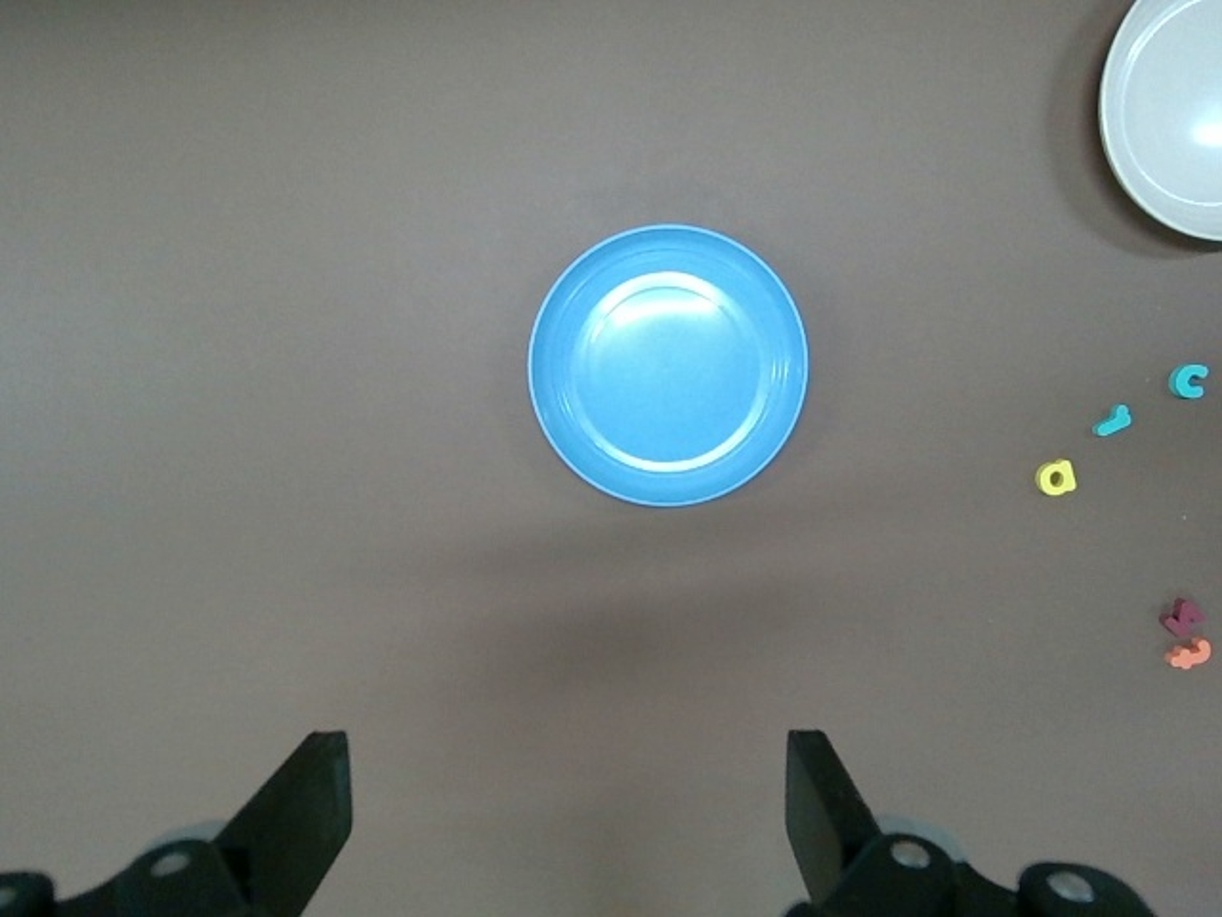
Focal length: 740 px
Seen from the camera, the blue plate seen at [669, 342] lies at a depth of 54.0cm.
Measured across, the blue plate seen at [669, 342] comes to 19.6cm.
